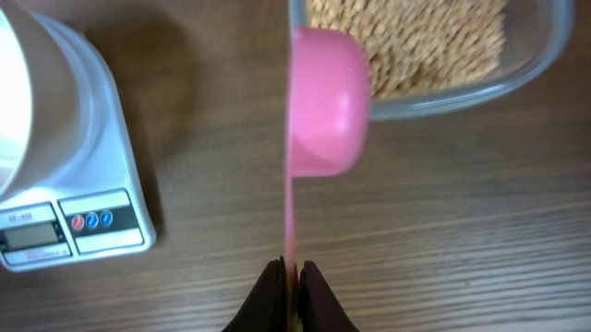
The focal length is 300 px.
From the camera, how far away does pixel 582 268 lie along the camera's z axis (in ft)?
0.857

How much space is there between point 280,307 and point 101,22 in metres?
0.302

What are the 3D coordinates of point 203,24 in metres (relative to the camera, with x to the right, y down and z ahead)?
(-0.077, -0.123, 0.258)

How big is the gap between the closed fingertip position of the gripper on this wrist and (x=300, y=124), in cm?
5.2

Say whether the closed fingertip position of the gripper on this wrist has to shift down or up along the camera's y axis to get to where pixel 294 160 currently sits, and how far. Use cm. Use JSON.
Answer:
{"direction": "up", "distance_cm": 3.7}

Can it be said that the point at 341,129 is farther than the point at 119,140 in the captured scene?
No

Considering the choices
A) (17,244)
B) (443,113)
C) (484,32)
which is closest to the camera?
(484,32)

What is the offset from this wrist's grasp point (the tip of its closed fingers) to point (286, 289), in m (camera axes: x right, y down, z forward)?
(-0.001, -0.002, -0.015)

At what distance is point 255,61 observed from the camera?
259 mm

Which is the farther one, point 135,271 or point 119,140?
point 135,271

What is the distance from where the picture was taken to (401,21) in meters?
0.198

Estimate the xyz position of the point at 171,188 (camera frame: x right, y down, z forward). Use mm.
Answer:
(-113, 21, 278)

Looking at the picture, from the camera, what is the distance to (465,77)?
213 millimetres

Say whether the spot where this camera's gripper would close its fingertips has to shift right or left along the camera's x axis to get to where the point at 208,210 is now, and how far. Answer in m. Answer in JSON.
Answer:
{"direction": "left", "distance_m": 0.078}

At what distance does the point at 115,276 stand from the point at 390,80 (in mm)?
307

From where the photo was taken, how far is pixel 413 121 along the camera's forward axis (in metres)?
0.256

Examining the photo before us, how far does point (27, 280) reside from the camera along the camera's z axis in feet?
0.987

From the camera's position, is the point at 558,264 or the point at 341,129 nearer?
the point at 341,129

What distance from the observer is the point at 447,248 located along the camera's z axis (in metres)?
0.268

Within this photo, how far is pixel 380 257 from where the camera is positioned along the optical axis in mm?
273

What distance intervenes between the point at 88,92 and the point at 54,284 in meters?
0.205

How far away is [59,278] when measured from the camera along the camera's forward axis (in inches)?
11.74

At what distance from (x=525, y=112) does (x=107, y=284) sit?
0.417 meters

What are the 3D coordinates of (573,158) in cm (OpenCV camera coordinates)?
(23.8, -0.6, 25.1)

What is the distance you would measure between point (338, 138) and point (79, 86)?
8.78 inches

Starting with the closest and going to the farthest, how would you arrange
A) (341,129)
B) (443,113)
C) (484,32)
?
1. (341,129)
2. (484,32)
3. (443,113)

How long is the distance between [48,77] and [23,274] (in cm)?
23.4
